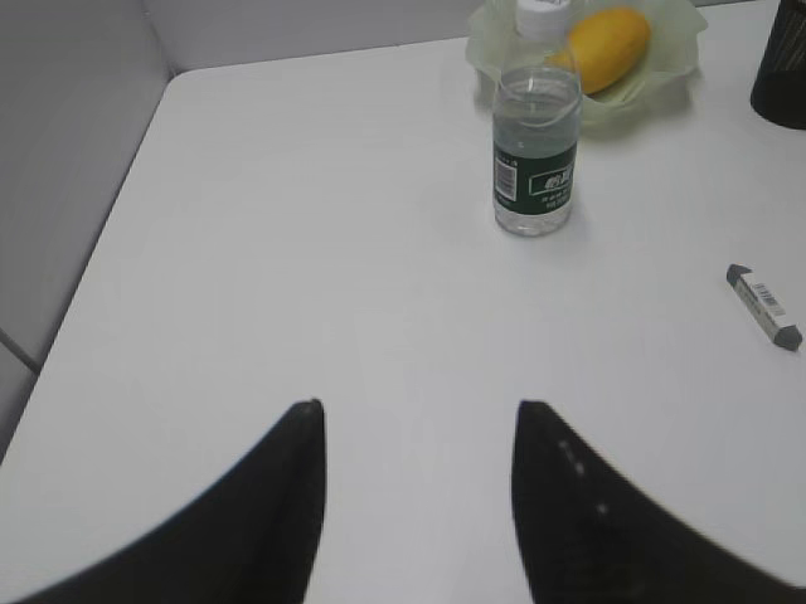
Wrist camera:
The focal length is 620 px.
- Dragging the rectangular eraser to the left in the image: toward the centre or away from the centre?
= toward the centre
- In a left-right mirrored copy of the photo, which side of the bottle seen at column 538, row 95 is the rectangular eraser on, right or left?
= left
